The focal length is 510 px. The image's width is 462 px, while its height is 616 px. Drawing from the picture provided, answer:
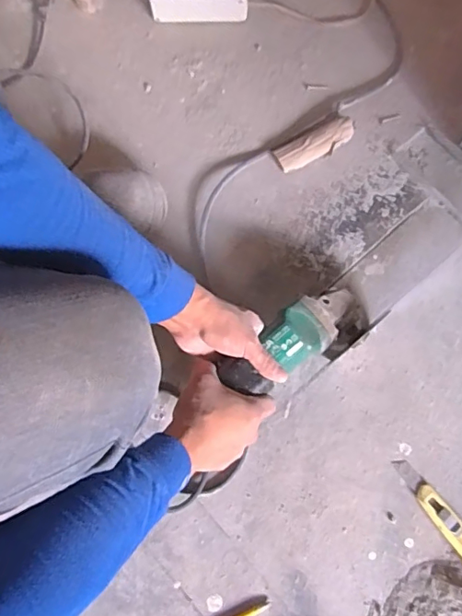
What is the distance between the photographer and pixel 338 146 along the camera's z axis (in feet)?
2.451

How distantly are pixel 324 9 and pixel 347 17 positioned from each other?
0.039 metres

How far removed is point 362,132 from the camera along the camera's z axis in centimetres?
76.0

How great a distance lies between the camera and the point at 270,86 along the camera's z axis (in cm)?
80.4

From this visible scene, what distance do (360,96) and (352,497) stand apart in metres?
0.571

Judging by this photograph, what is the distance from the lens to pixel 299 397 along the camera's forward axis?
2.138 ft

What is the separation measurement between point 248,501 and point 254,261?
316 millimetres

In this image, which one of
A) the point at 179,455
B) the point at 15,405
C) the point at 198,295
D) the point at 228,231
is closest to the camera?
the point at 15,405

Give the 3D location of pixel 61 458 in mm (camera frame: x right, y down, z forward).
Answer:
(-119, 107, 367)

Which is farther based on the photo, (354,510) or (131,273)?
(354,510)

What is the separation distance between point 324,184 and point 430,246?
0.172 metres

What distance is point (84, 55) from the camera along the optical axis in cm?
84.1

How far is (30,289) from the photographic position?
0.375m

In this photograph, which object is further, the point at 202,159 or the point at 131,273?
the point at 202,159

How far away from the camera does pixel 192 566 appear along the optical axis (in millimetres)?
598

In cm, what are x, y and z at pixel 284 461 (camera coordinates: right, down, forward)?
(6.8, 19.4, 63.1)

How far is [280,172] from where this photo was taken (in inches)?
29.36

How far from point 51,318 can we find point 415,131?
2.034ft

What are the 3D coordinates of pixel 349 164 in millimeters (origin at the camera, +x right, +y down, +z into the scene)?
(172, -205, 747)

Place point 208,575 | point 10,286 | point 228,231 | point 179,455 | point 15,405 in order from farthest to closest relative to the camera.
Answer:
point 228,231
point 208,575
point 179,455
point 10,286
point 15,405

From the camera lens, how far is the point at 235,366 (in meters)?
0.581

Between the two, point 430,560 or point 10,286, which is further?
point 430,560

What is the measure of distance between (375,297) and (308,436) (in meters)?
0.205
